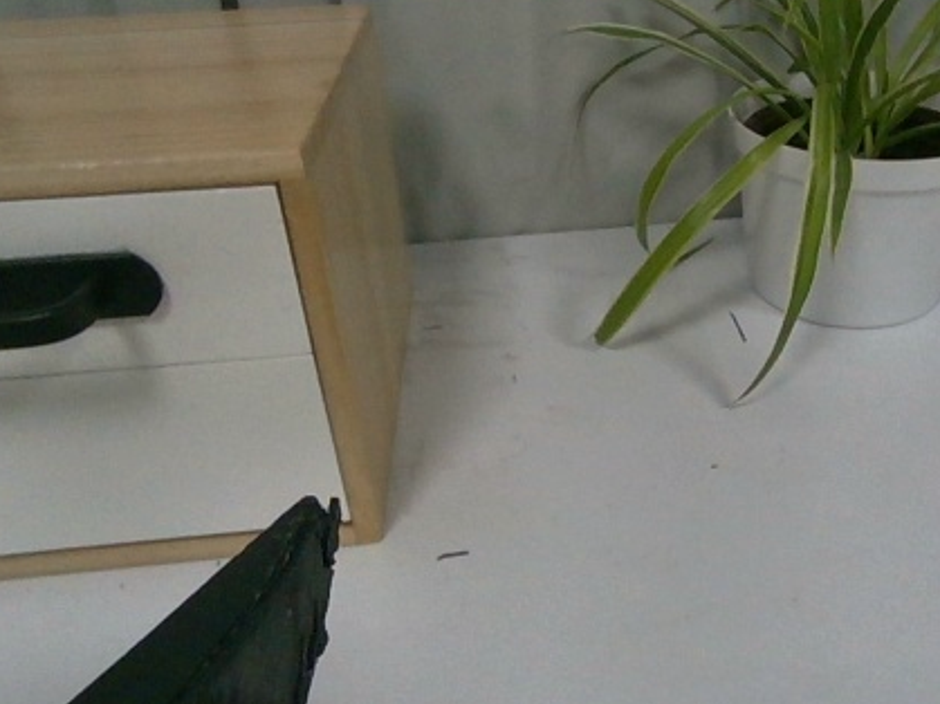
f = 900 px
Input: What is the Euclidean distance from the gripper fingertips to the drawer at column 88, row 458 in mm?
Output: 383 mm in a straight line.
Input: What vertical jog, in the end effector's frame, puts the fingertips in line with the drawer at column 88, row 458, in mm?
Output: You'd move 193 mm down.
